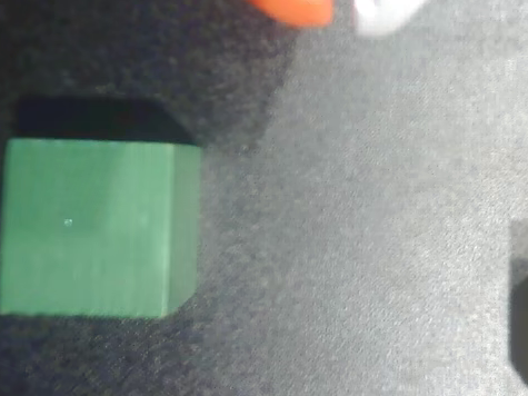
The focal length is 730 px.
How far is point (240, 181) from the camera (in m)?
0.125
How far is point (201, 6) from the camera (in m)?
0.130
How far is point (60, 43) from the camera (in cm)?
12.8
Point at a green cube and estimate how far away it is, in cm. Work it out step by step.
Location: (100, 229)
Endpoints: (95, 315), (101, 142)
Size in pixels = sqrt((101 - 95)^2 + (315 - 142)^2) = 173 px
Real size: about 2.5 cm
Depth = focal length * real size / size in pixels = 730 * 2.5 / 173 = 10.5 cm
